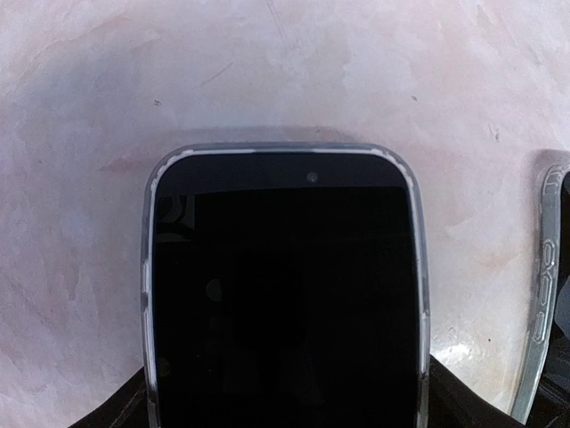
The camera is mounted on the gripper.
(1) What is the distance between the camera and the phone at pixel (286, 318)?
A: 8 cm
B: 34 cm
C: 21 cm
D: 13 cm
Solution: A
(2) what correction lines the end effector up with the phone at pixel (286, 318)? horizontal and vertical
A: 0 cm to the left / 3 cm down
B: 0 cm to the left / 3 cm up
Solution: B
